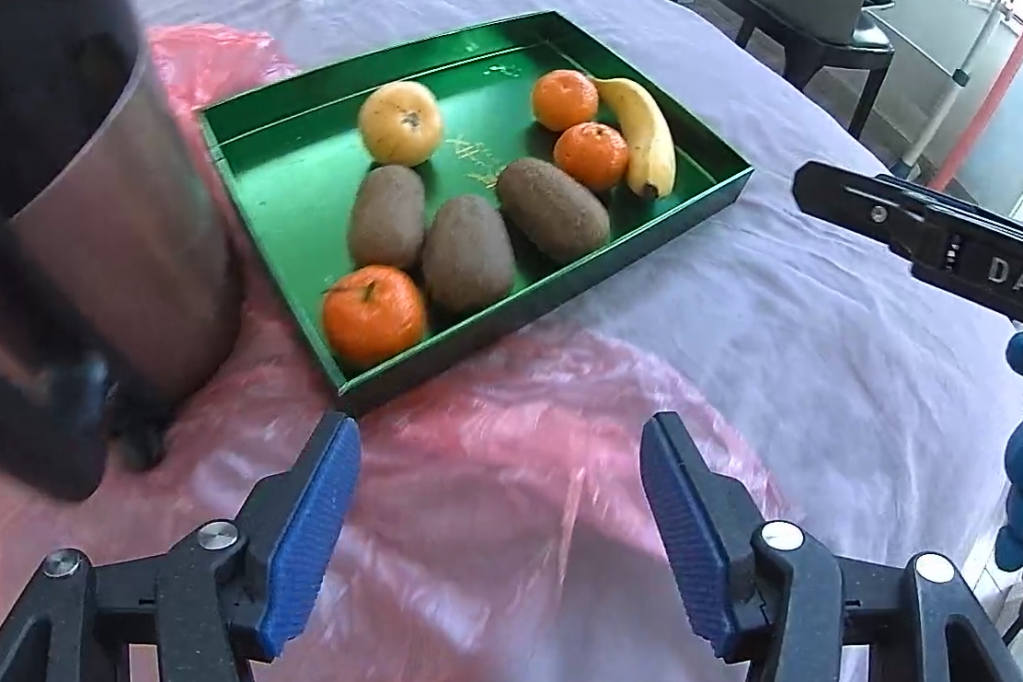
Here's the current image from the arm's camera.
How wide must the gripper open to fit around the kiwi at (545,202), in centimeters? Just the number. 4.1
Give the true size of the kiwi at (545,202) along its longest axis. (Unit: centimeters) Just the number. 6.9
